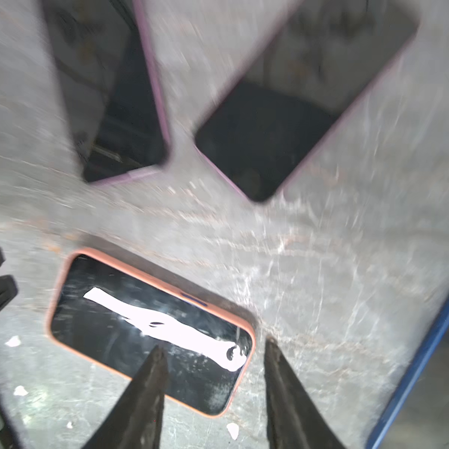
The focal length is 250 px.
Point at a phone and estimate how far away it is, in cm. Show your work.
Position in the image: (339, 39)
Edges: (263, 49), (341, 117)
Size in pixels = √((341 − 263)² + (117 − 49)²) = 103 px
Physical size ≈ 6.6 cm
Distance = focal length × physical size / size in pixels = 250 × 6.6 / 103 = 16.0 cm
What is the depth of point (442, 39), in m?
0.16
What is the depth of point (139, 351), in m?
0.20
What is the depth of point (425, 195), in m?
0.17
